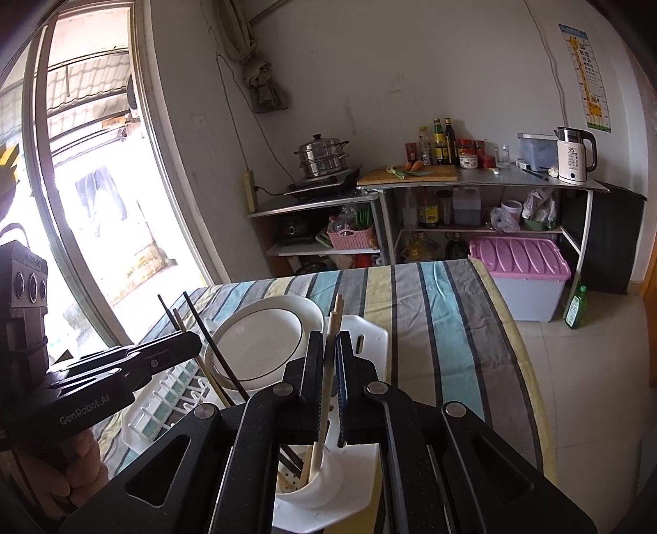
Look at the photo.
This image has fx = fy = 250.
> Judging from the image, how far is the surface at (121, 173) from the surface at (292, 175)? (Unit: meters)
2.100
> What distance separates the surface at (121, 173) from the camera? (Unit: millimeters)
1928
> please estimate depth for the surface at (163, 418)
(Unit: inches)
10.6
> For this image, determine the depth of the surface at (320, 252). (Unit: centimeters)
130.5
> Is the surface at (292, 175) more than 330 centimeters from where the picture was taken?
Nope.
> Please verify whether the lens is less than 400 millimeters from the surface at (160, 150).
Nope.
